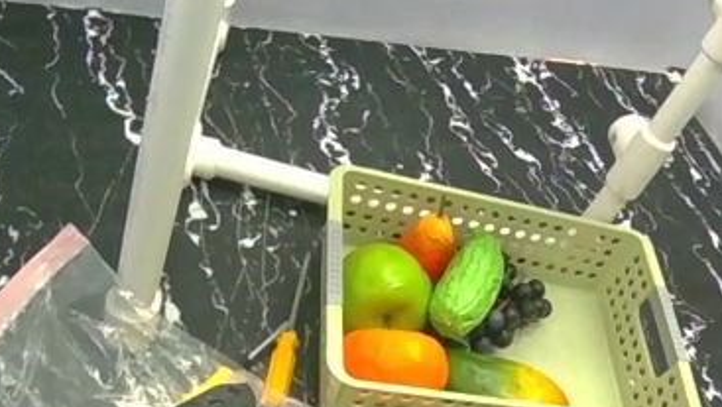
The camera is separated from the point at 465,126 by 93 cm.
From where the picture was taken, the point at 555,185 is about 90 cm away.
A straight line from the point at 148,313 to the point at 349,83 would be 40 cm long.
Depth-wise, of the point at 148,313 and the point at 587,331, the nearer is the point at 148,313.
